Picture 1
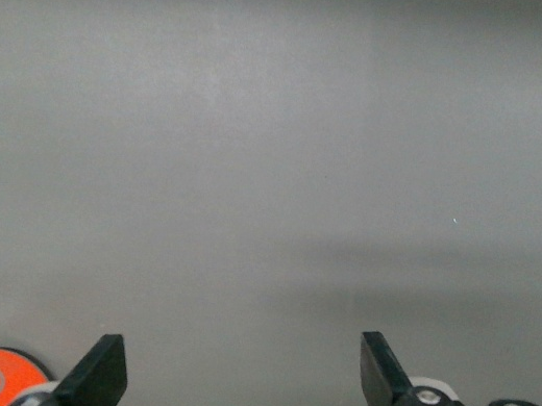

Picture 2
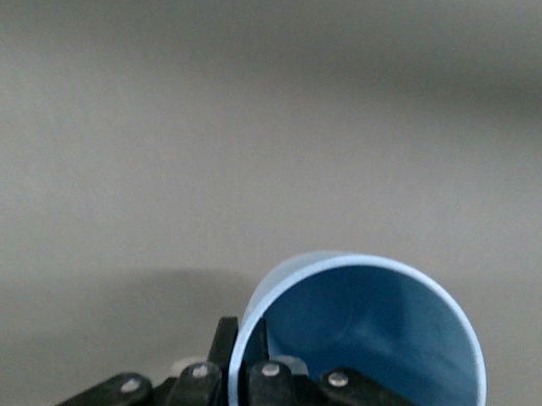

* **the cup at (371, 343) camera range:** 20 cm
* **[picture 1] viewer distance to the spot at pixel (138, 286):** 61 cm
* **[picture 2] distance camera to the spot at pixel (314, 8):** 33 cm
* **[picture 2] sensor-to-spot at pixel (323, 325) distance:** 22 cm
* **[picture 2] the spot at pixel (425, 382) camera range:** 16 cm
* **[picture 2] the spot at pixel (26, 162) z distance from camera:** 28 cm
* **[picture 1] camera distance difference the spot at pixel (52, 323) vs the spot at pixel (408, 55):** 9 cm
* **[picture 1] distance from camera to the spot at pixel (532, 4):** 51 cm
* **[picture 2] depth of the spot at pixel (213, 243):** 31 cm
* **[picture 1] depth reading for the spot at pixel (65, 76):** 57 cm
